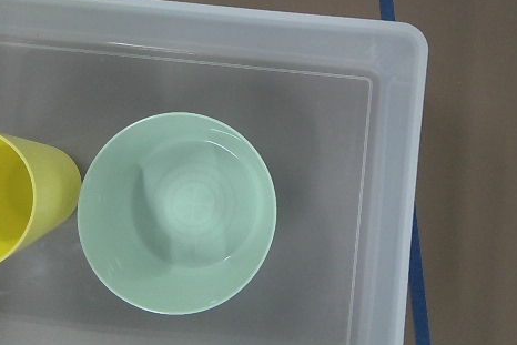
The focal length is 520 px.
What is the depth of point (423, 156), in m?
0.359
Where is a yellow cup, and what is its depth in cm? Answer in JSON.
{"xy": [18, 185], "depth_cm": 35.1}
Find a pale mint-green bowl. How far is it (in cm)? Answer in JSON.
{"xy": [179, 199], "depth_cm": 35.7}
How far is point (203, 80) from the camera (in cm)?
36.5
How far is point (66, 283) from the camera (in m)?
0.353
